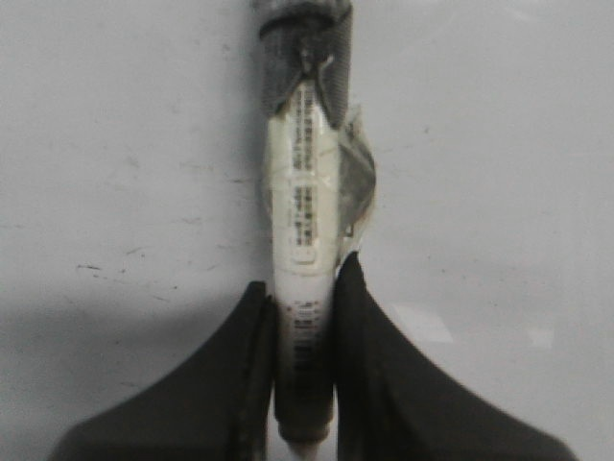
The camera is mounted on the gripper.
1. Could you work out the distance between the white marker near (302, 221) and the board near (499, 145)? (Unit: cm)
6.6 cm
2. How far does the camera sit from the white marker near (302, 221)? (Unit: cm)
10.1 cm
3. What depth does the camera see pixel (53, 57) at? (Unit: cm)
12.7 cm
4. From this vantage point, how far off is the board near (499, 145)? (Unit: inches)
5.2 in
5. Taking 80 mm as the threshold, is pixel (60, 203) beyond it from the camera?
yes
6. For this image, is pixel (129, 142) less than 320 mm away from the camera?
yes
